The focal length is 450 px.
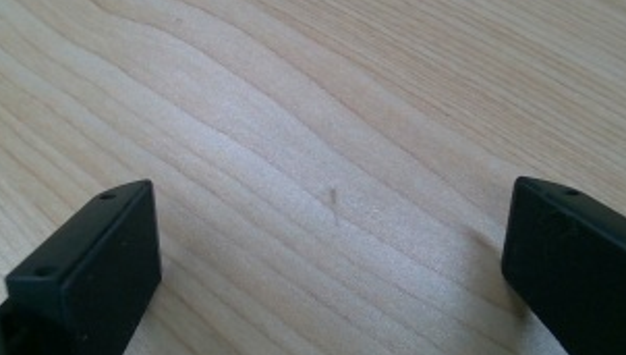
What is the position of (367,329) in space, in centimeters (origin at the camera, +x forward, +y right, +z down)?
(9.8, 1.2, 3.2)

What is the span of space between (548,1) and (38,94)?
160 mm

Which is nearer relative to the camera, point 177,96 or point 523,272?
point 523,272

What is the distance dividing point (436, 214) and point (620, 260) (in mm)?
48

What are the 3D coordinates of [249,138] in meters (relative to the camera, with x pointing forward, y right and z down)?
(0.119, -0.017, -0.011)

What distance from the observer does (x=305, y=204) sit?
0.364 feet

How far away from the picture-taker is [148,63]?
0.130 m

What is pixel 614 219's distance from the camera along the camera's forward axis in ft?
0.237

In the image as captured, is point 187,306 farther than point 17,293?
Yes

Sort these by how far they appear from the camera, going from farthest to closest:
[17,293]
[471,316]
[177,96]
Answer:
[177,96] > [471,316] > [17,293]

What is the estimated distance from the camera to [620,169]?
12.0cm

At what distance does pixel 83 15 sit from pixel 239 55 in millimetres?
53

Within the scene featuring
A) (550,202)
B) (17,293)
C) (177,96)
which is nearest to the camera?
(17,293)

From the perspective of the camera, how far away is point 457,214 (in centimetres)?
11.1

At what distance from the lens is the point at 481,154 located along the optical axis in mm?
120

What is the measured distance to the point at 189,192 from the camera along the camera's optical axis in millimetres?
111

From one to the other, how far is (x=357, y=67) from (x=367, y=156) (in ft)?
0.100

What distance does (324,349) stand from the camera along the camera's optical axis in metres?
0.095

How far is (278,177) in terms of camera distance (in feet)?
0.374

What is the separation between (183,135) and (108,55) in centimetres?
3.9

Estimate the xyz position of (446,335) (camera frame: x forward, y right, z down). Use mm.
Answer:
(98, 28, 34)

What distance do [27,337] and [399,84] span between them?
107mm
